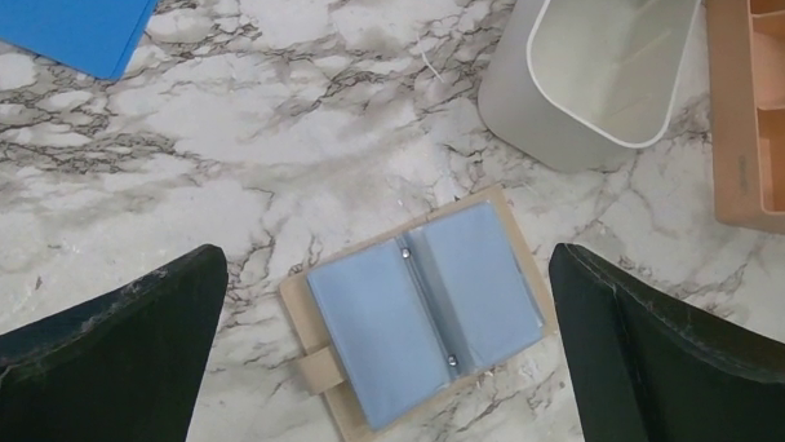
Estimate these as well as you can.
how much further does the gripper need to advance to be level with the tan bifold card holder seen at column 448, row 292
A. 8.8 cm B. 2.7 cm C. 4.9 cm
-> A
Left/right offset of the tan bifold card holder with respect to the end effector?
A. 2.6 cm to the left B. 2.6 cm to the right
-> B
